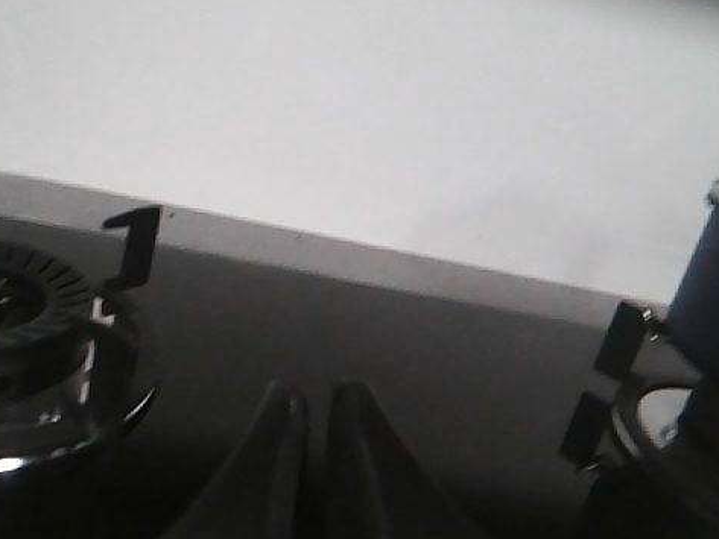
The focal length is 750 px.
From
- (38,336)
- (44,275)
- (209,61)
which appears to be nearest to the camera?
(38,336)

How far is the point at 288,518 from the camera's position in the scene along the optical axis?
0.252ft

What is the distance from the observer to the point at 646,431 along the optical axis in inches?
16.89

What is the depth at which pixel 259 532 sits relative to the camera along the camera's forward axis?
7.3 cm

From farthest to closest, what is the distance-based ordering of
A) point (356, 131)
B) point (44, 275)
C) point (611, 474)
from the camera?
point (356, 131) → point (611, 474) → point (44, 275)

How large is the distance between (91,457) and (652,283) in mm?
547

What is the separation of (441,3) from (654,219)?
0.272 metres

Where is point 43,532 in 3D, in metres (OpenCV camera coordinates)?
(-0.109, 0.090, 0.262)

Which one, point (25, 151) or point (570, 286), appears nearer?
point (25, 151)

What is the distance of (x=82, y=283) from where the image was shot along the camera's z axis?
1.171 feet

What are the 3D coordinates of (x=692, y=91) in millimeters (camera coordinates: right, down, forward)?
(272, -147, 626)

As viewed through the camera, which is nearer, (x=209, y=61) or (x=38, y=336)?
(x=38, y=336)

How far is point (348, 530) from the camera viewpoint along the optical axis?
0.287 ft

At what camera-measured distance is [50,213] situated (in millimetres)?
520

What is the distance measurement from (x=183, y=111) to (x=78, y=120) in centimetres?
8.0

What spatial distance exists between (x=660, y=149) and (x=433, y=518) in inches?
24.80

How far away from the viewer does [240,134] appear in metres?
0.585

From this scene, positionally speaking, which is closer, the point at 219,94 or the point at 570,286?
the point at 219,94

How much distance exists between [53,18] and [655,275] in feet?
1.800

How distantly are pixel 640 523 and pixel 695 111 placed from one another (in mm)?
397

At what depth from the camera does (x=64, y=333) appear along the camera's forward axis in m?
0.316

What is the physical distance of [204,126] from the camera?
57.9 centimetres

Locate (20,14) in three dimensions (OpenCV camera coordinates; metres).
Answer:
(-0.246, -0.185, 0.526)
